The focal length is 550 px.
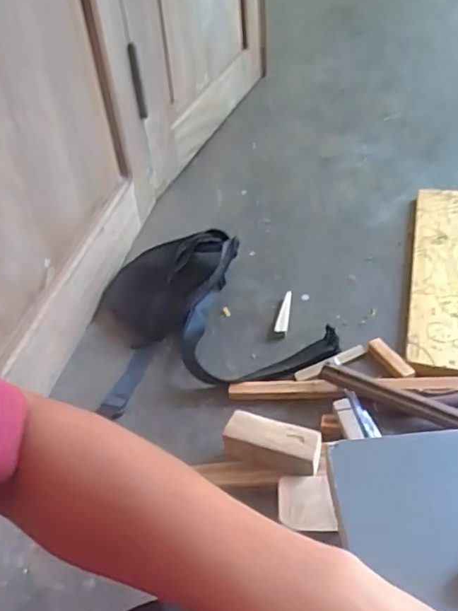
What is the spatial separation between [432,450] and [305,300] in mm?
460

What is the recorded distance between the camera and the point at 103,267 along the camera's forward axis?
84.6 centimetres

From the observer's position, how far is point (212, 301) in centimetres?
81.4

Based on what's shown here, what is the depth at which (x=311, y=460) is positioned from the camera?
1.860 ft

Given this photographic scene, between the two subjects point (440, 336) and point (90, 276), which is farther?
point (90, 276)

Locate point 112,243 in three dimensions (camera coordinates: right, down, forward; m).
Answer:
(-0.183, -0.098, 0.877)

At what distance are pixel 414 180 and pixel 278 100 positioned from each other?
48.6 centimetres

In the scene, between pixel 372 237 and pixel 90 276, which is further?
pixel 372 237

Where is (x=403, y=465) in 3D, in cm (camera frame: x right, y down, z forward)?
(11.8, 10.8, 37.1)

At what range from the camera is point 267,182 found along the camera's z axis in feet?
3.460

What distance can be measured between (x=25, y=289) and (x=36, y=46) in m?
0.292

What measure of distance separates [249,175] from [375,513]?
2.632ft

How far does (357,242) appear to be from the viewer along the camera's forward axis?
0.899 meters

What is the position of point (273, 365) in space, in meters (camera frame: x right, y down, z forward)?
(0.059, 0.078, 0.724)

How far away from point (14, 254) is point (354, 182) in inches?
25.87

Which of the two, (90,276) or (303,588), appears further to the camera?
(90,276)

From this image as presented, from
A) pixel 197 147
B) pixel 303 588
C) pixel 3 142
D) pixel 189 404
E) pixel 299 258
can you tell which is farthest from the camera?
pixel 197 147

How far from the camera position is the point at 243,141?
1.224 m

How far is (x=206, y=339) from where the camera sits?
77.2cm

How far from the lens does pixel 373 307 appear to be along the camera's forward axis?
0.792m

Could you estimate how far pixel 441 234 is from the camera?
2.894ft

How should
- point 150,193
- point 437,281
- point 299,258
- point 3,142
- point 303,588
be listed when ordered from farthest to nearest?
1. point 150,193
2. point 299,258
3. point 437,281
4. point 3,142
5. point 303,588

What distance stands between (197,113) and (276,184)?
0.237 metres
